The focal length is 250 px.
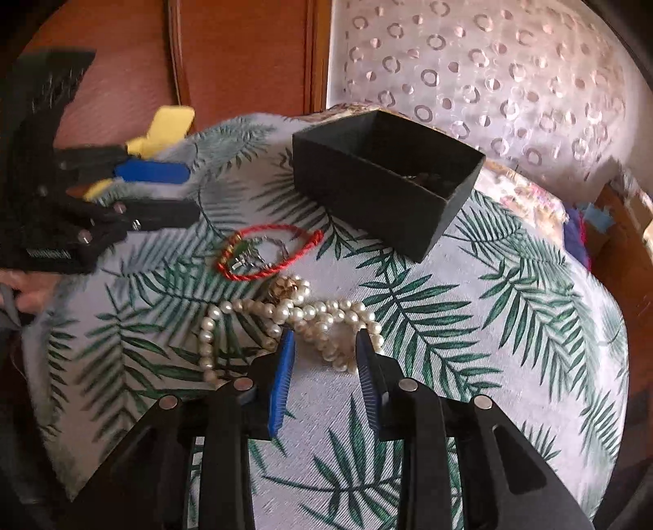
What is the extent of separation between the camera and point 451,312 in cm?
14.7

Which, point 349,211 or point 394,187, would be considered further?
point 349,211

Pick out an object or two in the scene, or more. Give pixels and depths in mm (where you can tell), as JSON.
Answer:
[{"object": "red bracelet", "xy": [265, 253]}, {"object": "box", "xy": [388, 184], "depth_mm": 144}, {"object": "pearl necklace", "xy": [310, 322]}]

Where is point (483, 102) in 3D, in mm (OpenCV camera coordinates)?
(1137, -1247, 1220)

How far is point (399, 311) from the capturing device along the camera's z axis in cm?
14.8

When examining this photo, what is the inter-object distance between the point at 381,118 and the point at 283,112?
107.1cm

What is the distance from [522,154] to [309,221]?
202.1 centimetres

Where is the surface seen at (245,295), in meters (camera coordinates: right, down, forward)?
(-0.049, 0.013, 0.150)

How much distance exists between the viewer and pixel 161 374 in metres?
0.115

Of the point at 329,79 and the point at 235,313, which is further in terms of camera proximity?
the point at 329,79

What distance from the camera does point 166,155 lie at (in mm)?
283

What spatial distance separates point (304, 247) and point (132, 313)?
13.3 cm

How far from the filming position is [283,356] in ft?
0.319

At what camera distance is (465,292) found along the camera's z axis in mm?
156

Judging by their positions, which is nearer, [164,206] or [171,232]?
[164,206]

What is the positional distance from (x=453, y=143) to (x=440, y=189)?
50 mm

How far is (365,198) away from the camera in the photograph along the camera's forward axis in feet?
0.544

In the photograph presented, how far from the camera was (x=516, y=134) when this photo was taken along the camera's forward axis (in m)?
1.212
